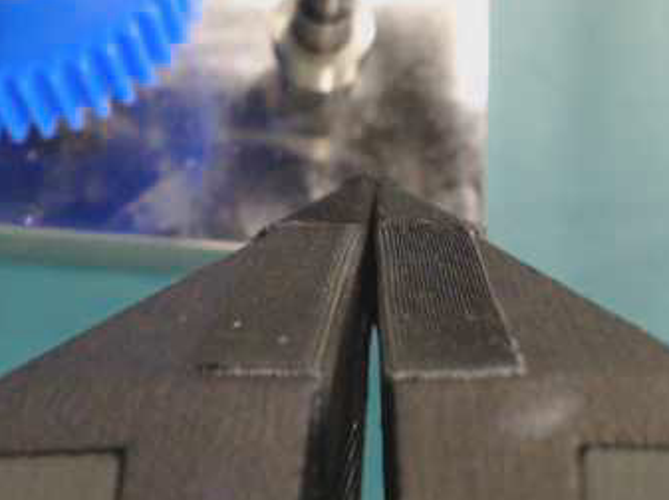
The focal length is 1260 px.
From the camera, how far is the spare silvery post seen at [320, 12] in cm? Leave out the unit. 28.5
How far away does the surface at [10, 181] sit from the point where this was shot in cm? Leave out the unit. 31.3
What's the z-distance of the surface at [60, 207] from the camera in cm? Leave out the unit. 31.1
